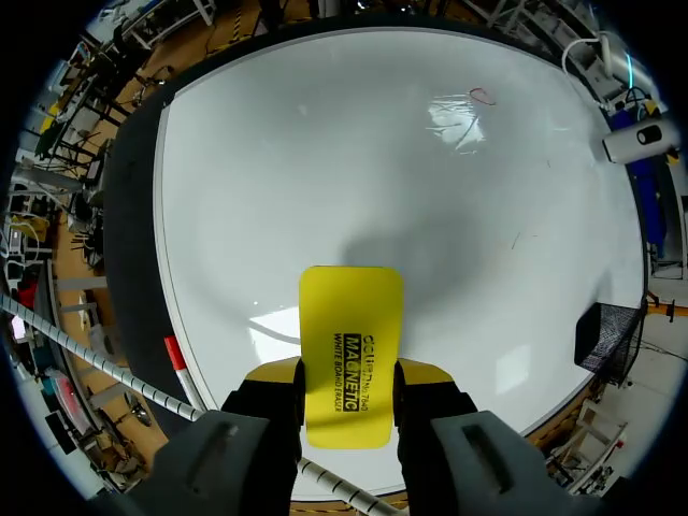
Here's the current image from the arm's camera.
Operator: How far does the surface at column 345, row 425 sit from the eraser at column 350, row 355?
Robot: Around 40 mm.
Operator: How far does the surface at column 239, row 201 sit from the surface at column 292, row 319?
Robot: Around 111 mm.
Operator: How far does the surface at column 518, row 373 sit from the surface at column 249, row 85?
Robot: Around 432 mm.
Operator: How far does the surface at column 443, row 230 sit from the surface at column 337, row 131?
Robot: Around 125 mm.
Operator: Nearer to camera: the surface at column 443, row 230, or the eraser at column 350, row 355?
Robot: The eraser at column 350, row 355.
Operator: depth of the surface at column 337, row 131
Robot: Around 175 mm.
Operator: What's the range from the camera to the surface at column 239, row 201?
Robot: Around 175 mm.
